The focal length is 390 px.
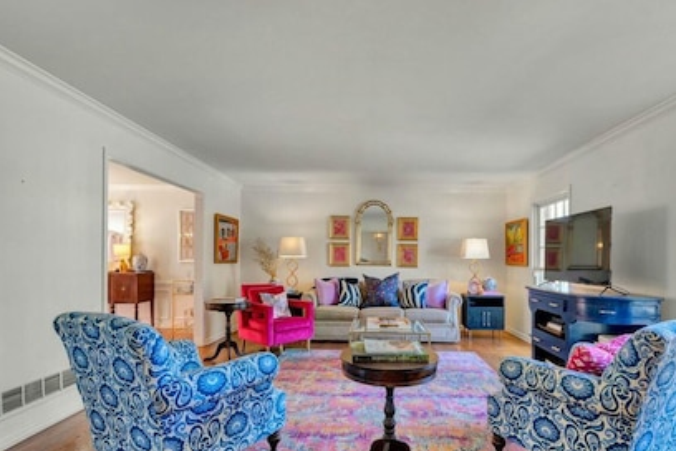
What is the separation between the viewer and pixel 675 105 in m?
2.76

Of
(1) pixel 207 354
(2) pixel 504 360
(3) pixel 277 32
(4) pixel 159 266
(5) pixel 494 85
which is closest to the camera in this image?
(2) pixel 504 360

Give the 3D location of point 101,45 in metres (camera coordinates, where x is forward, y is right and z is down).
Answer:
(2.52, -1.31, -0.99)

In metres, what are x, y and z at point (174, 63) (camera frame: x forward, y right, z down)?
(2.68, -0.98, -0.97)

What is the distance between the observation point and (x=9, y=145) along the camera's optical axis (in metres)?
2.75

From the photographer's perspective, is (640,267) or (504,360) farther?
(640,267)

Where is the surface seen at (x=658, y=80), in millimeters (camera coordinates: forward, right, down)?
(2510, 2165, -957)

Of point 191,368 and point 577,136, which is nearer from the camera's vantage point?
point 191,368

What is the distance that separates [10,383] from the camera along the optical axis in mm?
2566

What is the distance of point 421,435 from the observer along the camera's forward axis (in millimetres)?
2391

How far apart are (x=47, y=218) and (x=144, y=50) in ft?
4.59

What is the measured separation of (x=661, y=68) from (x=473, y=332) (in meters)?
4.33

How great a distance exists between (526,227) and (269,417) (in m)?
4.66

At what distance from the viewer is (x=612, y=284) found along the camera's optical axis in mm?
3345

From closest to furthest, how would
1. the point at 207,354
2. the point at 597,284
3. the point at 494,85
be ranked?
1. the point at 494,85
2. the point at 597,284
3. the point at 207,354

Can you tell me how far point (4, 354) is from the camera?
8.38 ft

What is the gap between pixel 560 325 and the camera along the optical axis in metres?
3.33

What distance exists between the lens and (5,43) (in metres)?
2.59

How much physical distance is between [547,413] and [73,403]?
3342 mm

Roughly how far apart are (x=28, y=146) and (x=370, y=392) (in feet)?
10.0

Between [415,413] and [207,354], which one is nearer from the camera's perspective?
[415,413]

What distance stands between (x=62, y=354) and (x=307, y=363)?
2.17 metres

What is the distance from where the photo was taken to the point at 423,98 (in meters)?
2.99
